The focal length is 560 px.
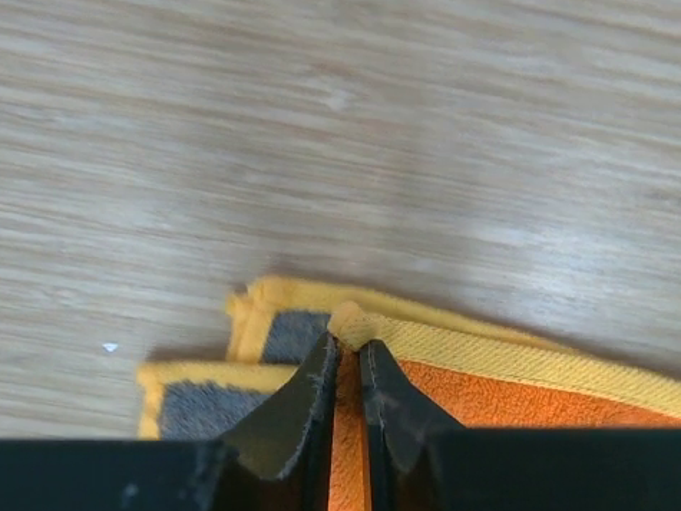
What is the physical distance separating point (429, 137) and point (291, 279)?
0.054 metres

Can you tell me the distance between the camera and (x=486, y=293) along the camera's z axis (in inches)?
6.33

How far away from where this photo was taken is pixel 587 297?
0.161 meters

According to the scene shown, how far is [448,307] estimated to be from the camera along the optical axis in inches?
6.37

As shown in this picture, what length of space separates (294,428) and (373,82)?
9.7cm

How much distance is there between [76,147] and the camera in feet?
0.505

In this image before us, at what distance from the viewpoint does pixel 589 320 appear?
0.532 ft

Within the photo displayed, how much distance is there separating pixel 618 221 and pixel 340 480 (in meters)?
0.108

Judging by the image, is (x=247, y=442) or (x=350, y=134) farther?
(x=350, y=134)

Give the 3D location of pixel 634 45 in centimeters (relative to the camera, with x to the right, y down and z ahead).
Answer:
(7.7, -5.5, 14.6)

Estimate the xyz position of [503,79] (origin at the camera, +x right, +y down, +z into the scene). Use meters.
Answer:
(0.043, -0.046, 0.148)

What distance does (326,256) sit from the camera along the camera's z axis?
15.9cm

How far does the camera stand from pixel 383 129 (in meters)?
0.152

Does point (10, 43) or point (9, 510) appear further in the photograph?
point (10, 43)

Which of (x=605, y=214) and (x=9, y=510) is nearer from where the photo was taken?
(x=9, y=510)

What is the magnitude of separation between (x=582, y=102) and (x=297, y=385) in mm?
107

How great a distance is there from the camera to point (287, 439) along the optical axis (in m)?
0.080

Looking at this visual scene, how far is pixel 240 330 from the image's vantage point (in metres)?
0.162

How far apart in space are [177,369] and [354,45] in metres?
0.102

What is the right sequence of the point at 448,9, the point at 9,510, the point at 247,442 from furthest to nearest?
1. the point at 448,9
2. the point at 247,442
3. the point at 9,510

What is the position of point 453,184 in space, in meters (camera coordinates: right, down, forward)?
(0.031, -0.019, 0.154)

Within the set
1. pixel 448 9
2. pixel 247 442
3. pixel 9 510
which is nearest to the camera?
pixel 9 510

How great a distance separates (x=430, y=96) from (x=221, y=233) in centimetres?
6.8
